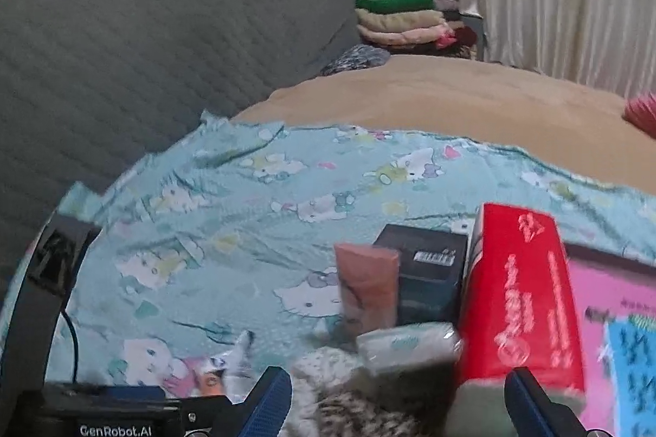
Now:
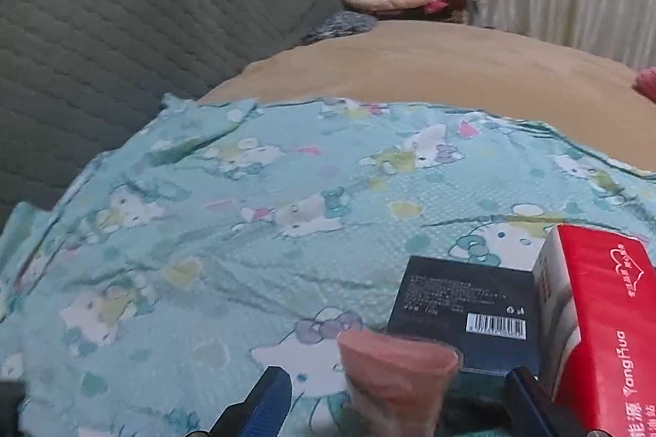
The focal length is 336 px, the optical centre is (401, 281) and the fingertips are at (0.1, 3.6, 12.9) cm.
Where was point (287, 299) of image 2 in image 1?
[303, 259]
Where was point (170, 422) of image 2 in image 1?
[208, 331]
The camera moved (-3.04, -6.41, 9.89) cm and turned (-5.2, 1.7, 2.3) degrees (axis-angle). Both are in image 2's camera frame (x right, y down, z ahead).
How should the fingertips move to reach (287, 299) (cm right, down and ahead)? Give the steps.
In image 1: (303, 259)
Lens distortion: small
With the camera's turn undone = (303, 259) rotated by (5.2, -1.7, -2.3) degrees = (290, 232)
Disparity in y = 232 − 299 = -67 px
Pixels from centre = 232 − 281 = -49 px
Depth = (focal length × move down − pixels from centre × move ahead) / disparity = (336 × (-6.41) − (-49) × 9.89) / (-67) = (-2153.76 − (-484.61)) / (-67) = -1669.15 / (-67) = 24.9 cm
Right of the camera ≈ -8.8 cm
Down from the camera ≈ 1.4 cm
From the fingertips = (right, down, depth) − fingertips = (-8.8, 1.4, 24.9) − (0.1, 3.6, 12.9) = (-8.9, -2.2, 12.0) cm
Between the fingers? no
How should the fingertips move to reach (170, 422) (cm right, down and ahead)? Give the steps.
In image 1: (208, 331)
Lens distortion: too large to triangulate
Depth ≈ 17.0 cm
Right of the camera ≈ -15.4 cm
Down from the camera ≈ 9.4 cm
From the fingertips = (right, down, depth) − fingertips = (-15.4, 9.4, 17.0) − (0.1, 3.6, 12.9) = (-15.5, 5.8, 4.1) cm
Between the fingers? no
